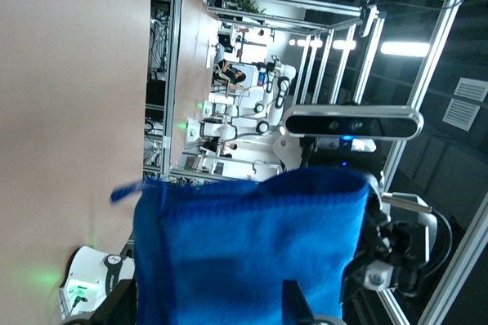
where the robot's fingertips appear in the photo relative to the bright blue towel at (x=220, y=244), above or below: Below.
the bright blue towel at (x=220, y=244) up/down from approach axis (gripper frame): 3.6 centimetres up.
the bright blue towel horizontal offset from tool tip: 0.6 centimetres right.
